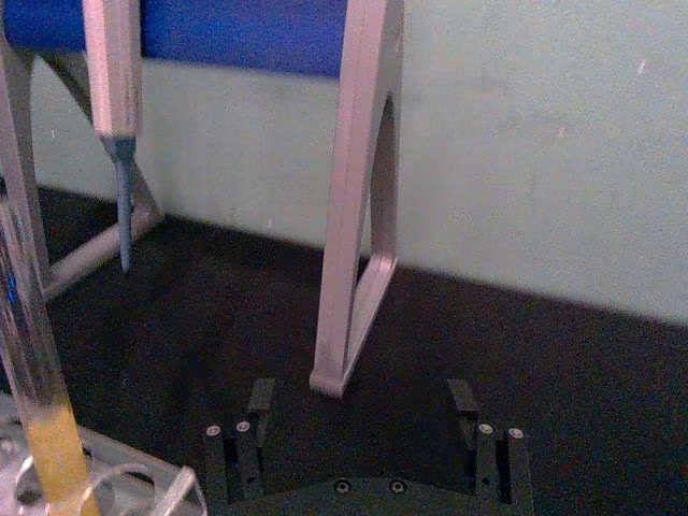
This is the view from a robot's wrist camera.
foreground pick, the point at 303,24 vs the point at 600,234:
the point at 303,24
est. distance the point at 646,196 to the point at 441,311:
7.4 inches
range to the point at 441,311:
14.9 inches
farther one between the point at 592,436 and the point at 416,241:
the point at 416,241
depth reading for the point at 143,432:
10.9 inches
